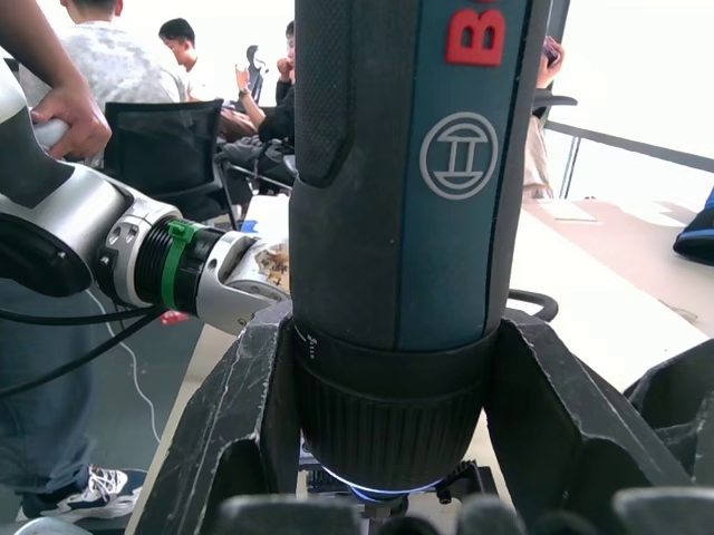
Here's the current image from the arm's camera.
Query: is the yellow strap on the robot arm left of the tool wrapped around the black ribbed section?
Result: Yes, but the strap is green.
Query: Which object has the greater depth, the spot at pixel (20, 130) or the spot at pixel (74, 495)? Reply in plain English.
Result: For the spot at pixel (20, 130) versus the spot at pixel (74, 495), the deeper object is the spot at pixel (74, 495).
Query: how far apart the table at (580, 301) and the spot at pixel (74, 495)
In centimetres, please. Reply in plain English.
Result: The 3D distance between the table at (580, 301) and the spot at pixel (74, 495) comes to 98 cm.
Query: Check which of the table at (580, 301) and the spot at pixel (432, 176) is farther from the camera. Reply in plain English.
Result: Depth comparison of the table at (580, 301) and the spot at pixel (432, 176): the farther is the table at (580, 301).
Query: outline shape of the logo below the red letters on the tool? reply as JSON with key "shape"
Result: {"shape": "circle"}
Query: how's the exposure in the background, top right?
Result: Overexposed, washed out to white
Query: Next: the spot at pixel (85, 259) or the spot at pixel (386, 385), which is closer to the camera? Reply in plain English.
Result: From the camera's viewpoint, the closer of the spot at pixel (85, 259) and the spot at pixel (386, 385) is the spot at pixel (386, 385).
